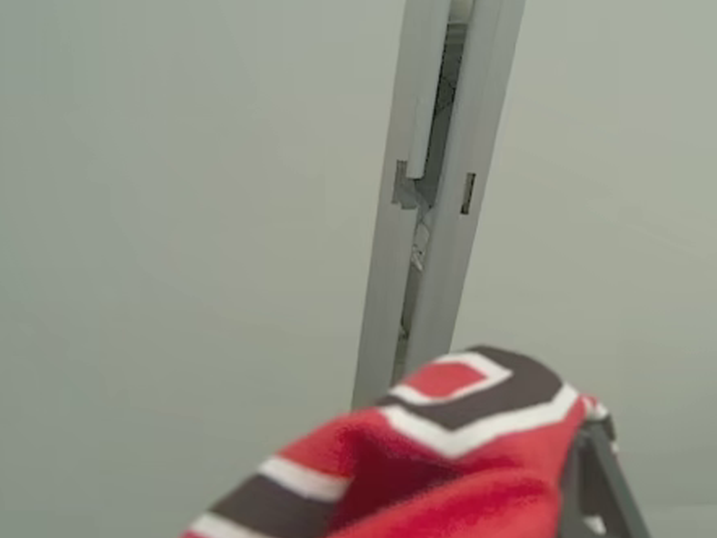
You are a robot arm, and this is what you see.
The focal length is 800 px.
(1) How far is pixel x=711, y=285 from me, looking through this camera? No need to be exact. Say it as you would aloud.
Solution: seven hundred nine millimetres
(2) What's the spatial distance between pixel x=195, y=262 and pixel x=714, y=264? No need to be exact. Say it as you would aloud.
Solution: four hundred fifty-four millimetres
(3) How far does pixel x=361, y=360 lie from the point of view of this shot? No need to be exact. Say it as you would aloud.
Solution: seven hundred two millimetres
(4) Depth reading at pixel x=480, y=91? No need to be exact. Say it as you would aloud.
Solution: six hundred twenty-nine millimetres
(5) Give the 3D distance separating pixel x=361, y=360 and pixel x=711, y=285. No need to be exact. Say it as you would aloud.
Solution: three hundred thirty-four millimetres
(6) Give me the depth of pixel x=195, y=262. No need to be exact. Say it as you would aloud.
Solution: six hundred fifty-three millimetres
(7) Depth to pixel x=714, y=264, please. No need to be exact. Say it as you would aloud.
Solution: seven hundred two millimetres
